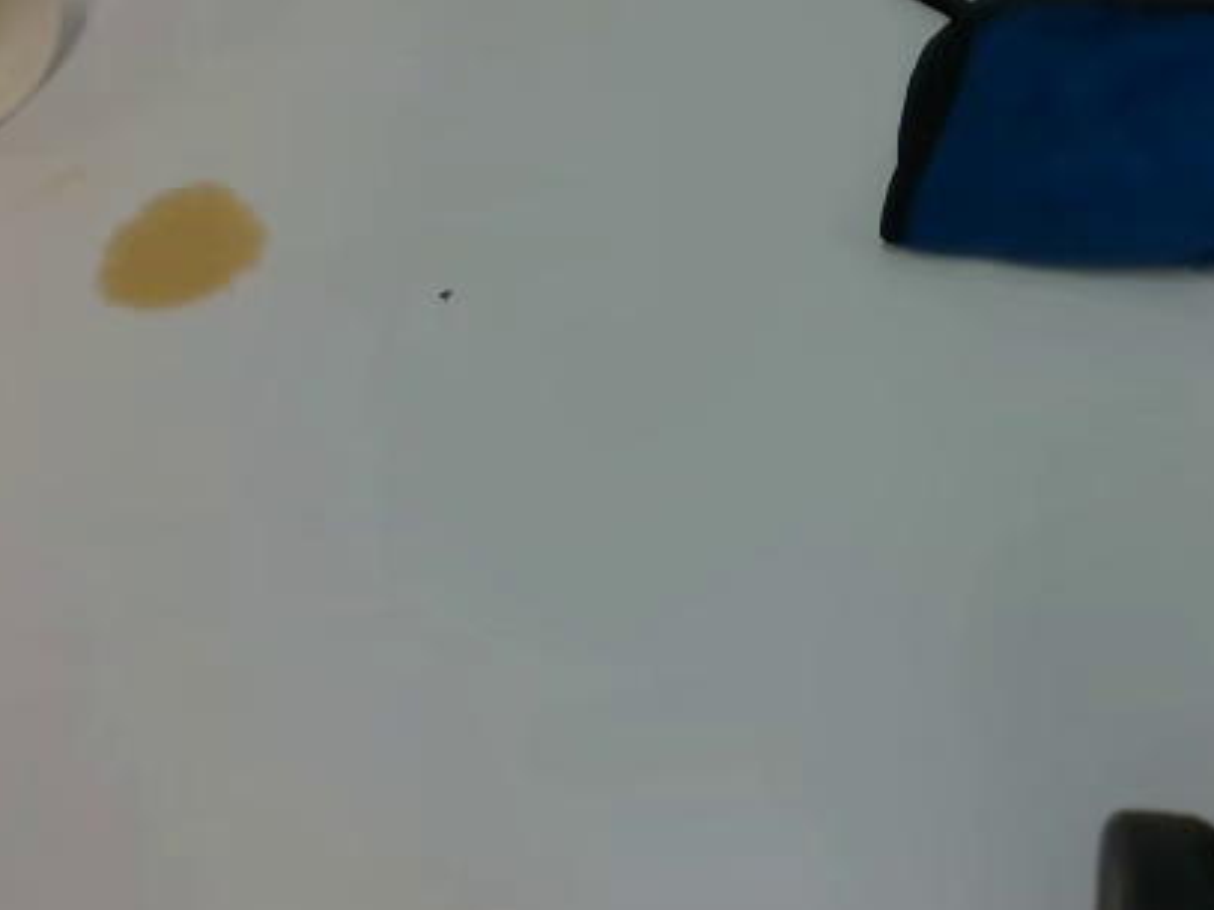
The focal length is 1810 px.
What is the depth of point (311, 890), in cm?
49.4
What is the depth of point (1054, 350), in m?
0.571
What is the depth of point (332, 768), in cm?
51.3
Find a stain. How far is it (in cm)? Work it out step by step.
Location: (195, 234)
Edges: (113, 302), (240, 203)
Apparent span = √((240 - 113)² + (302 - 203)²) = 161 px
True span ≈ 5.4 cm
Distance = focal length × true span / apparent span = 1810 × 5.4 / 161 = 60.7 cm
